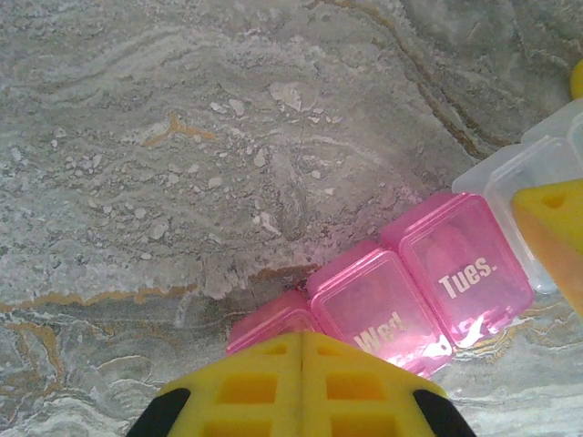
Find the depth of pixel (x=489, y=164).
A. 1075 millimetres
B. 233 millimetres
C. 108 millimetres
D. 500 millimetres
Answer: C
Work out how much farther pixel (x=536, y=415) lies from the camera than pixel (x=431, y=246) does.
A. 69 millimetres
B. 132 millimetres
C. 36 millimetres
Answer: C
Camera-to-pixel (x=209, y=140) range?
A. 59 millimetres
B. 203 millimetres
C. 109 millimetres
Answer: C
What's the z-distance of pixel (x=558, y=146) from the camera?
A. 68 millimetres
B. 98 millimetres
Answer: B
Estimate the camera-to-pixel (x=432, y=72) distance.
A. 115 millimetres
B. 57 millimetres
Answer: A
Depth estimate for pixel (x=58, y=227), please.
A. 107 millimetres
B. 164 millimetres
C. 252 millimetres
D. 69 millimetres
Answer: A
